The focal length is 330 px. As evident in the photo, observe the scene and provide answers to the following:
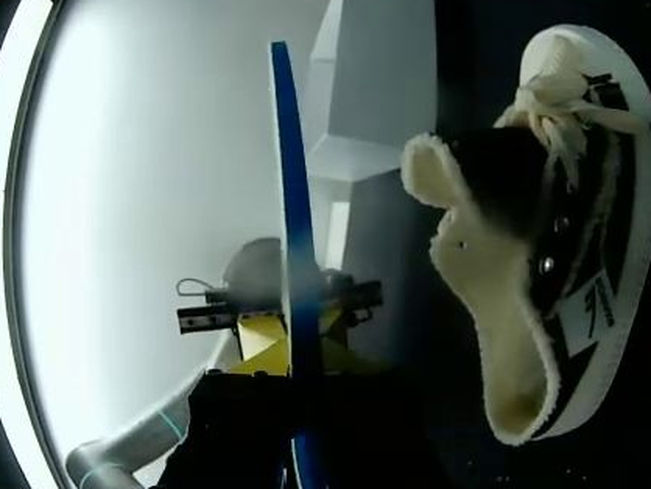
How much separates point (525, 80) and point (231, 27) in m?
1.730

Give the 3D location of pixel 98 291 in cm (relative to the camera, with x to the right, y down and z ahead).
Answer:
(-121.5, 27.9, 146.1)

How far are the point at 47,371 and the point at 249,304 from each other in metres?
2.273

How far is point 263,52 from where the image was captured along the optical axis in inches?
57.48

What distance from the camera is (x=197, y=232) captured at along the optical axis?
152.7cm

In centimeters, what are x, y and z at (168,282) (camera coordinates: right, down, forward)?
(-79.0, 20.4, 153.1)

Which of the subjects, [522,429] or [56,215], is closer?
[522,429]

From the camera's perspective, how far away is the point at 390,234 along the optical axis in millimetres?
521

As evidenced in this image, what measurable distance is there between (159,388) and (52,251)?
0.999 meters

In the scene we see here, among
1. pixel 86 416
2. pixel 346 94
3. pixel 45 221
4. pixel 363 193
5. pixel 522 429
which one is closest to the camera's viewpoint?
pixel 522 429

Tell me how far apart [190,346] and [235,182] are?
2.943 ft

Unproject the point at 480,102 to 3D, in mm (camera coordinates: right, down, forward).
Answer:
(164, -145, 293)

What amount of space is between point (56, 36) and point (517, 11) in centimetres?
231.0

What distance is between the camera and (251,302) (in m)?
0.205

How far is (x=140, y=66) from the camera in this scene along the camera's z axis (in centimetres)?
134.2

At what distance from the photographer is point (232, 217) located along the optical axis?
155.2cm

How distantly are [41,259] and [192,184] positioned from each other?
1.068 meters

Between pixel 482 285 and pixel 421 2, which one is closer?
pixel 482 285

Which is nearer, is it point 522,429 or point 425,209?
point 522,429

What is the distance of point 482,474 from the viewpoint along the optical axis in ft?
0.699

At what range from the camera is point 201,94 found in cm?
143.3

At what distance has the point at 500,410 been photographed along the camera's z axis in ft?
0.567

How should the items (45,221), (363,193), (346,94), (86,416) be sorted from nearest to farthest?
(346,94) < (363,193) < (45,221) < (86,416)
